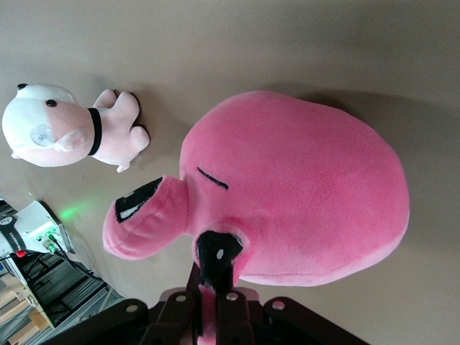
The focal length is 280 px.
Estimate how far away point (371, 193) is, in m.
0.18
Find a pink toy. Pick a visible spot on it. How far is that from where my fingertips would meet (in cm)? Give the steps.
Where the fingertips would meet: pixel (213, 274), depth ≈ 16.4 cm
Pink toy: pixel (284, 174), depth ≈ 17.8 cm
Ahead = object depth - fingertip depth = 17.8 - 16.4 = 1.4 cm
Right of the fingertips ≈ 4.5 cm
Down from the fingertips ≈ -5.9 cm
Distance = sqrt(ahead^2 + right^2 + down^2) = sqrt(1.4^2 + 4.5^2 + (-5.9)^2) = 7.6 cm
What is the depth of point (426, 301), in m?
0.31
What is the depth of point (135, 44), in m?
0.39
